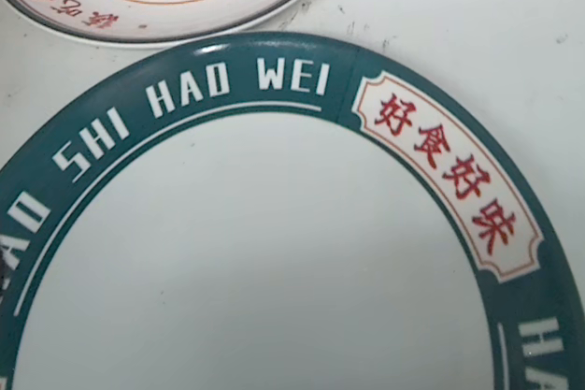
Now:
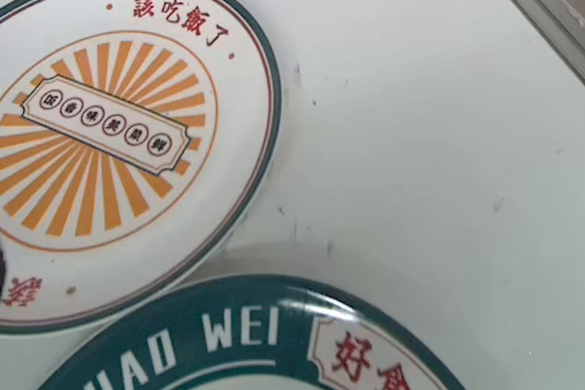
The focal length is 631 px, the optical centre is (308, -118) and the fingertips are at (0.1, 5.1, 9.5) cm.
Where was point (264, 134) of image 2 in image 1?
out of view
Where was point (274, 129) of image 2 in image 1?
out of view
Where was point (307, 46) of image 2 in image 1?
out of view
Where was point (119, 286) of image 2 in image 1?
[185, 27]
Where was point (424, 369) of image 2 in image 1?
[466, 131]
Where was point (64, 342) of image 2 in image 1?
[131, 52]
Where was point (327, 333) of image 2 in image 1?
[373, 93]
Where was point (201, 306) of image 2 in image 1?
[257, 51]
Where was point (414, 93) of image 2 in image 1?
out of view
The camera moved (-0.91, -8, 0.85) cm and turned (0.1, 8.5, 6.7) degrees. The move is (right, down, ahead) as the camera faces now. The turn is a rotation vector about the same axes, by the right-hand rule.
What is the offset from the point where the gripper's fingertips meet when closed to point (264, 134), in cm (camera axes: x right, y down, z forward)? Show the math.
Match in image 1: out of view, so can't triangulate
Estimated depth ~ 30.1 cm
Right of the camera ~ -2.1 cm
Down from the camera ~ 11.2 cm
Offset = (right, down, depth) - fingertips = (-2.1, 11.2, 30.1) - (0.1, 5.1, 9.5) = (-2.2, 6.1, 20.6) cm
Between the fingers? no
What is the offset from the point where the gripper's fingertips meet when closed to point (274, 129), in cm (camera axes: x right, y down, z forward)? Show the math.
Match in image 1: out of view, so can't triangulate
Estimated depth ~ 29.1 cm
Right of the camera ~ -1.6 cm
Down from the camera ~ 10.6 cm
Offset = (right, down, depth) - fingertips = (-1.6, 10.6, 29.1) - (0.1, 5.1, 9.5) = (-1.7, 5.5, 19.6) cm
Between the fingers? no
